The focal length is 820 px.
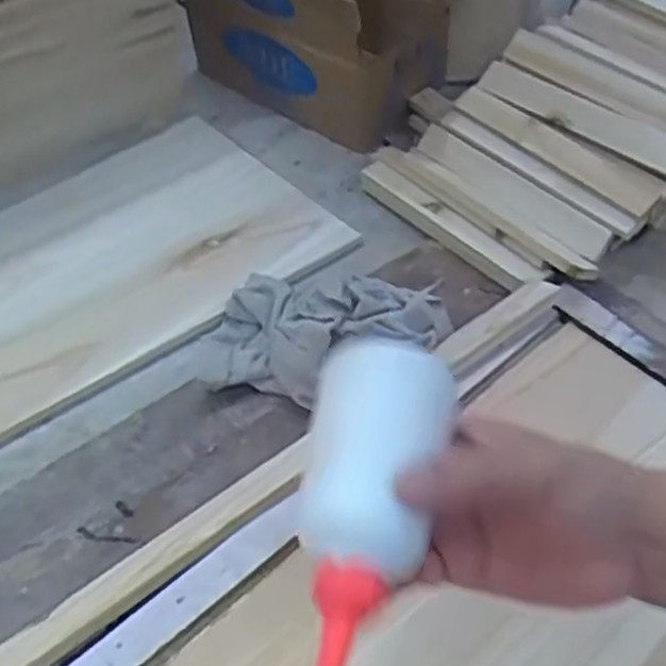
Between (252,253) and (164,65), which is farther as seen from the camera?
(164,65)

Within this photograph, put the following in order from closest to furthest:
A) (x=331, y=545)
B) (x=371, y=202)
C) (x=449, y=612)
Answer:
1. (x=331, y=545)
2. (x=449, y=612)
3. (x=371, y=202)

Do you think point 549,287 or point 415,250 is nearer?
point 549,287

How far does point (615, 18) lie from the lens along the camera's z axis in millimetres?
709

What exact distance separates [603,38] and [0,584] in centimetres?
61.8

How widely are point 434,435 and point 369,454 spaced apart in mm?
32

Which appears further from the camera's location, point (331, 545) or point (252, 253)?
point (252, 253)

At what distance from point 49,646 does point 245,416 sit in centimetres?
18.5

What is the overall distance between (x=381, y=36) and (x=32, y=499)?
58.9 cm

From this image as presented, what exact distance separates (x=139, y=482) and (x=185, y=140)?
1.161 ft

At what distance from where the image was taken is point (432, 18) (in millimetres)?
775

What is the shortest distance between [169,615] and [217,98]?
549mm

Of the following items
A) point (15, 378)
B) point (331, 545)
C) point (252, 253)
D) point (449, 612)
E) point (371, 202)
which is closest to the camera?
point (331, 545)

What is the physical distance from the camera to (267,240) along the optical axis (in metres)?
0.677

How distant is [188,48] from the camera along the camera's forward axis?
33.35 inches

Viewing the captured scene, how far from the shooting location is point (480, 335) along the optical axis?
561 millimetres

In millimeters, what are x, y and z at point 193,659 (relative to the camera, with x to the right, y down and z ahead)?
(-75, 175, 449)

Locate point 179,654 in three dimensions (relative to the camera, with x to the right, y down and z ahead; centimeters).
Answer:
(-8.2, 17.3, 44.9)

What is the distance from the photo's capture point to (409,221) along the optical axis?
702 mm

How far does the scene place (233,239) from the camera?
0.681 meters

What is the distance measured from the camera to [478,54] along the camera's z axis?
0.877 m

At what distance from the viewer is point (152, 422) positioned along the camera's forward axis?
1.845 ft

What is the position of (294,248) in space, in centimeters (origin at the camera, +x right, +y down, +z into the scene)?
(-3.1, -6.9, 66.6)
